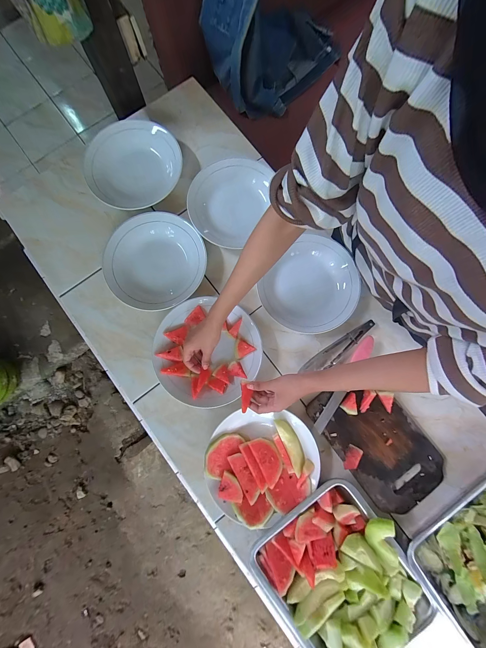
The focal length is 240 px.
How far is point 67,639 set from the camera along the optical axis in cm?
119.8

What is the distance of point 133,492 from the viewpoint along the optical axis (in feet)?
4.23

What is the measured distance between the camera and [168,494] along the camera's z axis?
127.7 centimetres

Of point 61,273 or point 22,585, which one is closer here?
point 61,273

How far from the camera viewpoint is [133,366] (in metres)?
0.54

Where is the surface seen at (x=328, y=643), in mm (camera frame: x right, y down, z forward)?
(154, 575, 433)

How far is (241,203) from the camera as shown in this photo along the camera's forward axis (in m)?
0.57

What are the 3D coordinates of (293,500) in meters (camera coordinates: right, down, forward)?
(0.100, 0.347, 0.473)

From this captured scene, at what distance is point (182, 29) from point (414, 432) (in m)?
1.50

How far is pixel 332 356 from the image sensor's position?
54.3 centimetres

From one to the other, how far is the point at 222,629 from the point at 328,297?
1.76 meters

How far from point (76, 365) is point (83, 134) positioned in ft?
4.16

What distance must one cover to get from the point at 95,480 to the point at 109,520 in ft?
0.73

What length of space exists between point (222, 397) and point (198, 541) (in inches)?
50.41

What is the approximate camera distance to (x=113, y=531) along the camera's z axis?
128.6 centimetres

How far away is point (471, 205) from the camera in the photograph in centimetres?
19.1

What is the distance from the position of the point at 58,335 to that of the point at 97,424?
526 millimetres

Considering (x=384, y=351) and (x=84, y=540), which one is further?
(x=84, y=540)

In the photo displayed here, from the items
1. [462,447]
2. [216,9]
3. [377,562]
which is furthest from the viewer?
[216,9]

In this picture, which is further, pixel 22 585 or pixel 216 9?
pixel 22 585

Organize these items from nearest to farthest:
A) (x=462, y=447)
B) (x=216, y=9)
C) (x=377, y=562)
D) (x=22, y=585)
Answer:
1. (x=377, y=562)
2. (x=462, y=447)
3. (x=216, y=9)
4. (x=22, y=585)

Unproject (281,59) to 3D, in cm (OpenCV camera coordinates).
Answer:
(15.0, -103.7, 94.3)

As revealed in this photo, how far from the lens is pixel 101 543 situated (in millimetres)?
1282
